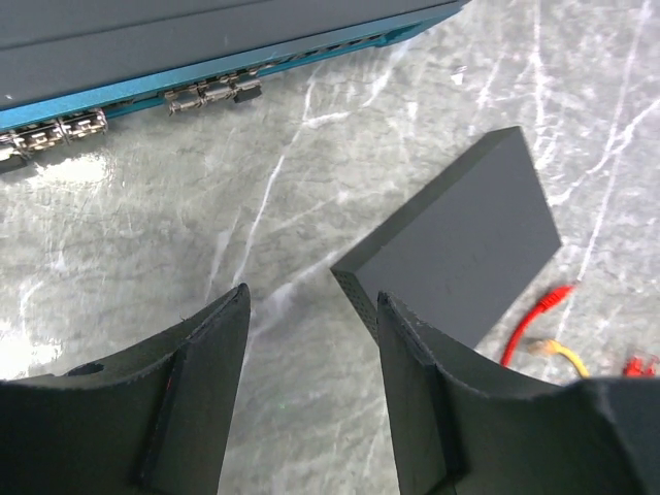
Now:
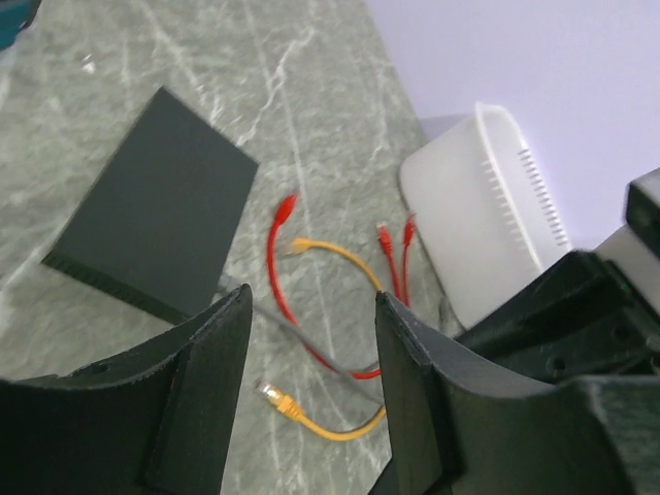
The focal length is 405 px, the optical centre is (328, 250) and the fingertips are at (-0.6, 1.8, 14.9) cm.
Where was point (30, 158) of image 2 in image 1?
[369, 159]
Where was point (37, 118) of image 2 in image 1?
[392, 120]
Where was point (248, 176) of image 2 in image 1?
[541, 249]
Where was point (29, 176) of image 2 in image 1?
[360, 178]
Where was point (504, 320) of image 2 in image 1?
out of view
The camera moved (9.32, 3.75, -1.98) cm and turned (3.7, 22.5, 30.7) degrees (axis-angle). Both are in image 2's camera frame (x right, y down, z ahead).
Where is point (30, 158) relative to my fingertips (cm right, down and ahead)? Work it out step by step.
Match in image 1: (369, 159)
Lens distortion: small
With the camera's turn undone = (369, 159) rotated by (-3.7, -22.5, -30.7) degrees = (166, 216)
Disparity in x = 166 − 30 = 136 px
Pixels from centre = 166 − 328 = -162 px
Depth = (focal length × move right − pixels from centre × move ahead) / disparity = (405 × 9.32 − (-162) × (-1.98)) / 136 = (3774.6 − 320.76) / 136 = 3453.84 / 136 = 25.4 cm
Right of the camera ≈ -19.0 cm
Down from the camera ≈ -5.9 cm
Offset = (right, down, depth) − fingertips = (-19.0, -5.9, 25.4) − (-0.6, 1.8, 14.9) = (-18.4, -7.7, 10.5) cm
Between the fingers? no
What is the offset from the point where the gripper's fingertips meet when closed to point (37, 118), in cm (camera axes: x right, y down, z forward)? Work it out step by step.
Match in image 1: (392, 120)
Lens distortion: small
With the camera's turn undone = (392, 120) rotated by (-3.7, -22.5, -30.7) degrees = (167, 170)
Disparity in x = 167 − 37 = 130 px
Pixels from centre = 167 − 328 = -161 px
Depth = (focal length × move right − pixels from centre × move ahead) / disparity = (405 × 9.32 − (-161) × (-1.98)) / 130 = (3774.6 − 318.78) / 130 = 3455.82 / 130 = 26.6 cm
Right of the camera ≈ -19.4 cm
Down from the camera ≈ -8.8 cm
Offset = (right, down, depth) − fingertips = (-19.4, -8.8, 26.6) − (-0.6, 1.8, 14.9) = (-18.8, -10.6, 11.7) cm
Between the fingers? no
